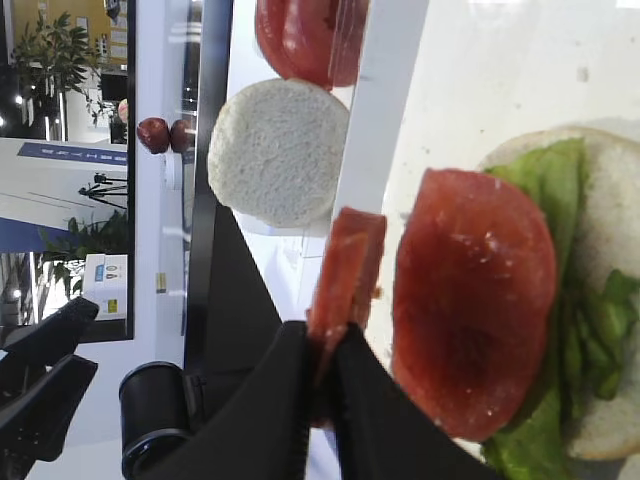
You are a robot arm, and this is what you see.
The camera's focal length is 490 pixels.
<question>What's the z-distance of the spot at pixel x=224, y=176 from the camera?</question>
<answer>26.7 cm</answer>
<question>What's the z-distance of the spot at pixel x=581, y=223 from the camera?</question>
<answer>12.7 cm</answer>
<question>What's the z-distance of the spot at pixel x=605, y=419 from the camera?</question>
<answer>11.9 cm</answer>
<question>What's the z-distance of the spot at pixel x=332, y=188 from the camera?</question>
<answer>28.9 cm</answer>
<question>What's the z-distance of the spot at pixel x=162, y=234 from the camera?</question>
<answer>163.7 cm</answer>
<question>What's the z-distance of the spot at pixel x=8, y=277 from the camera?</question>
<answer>493.7 cm</answer>
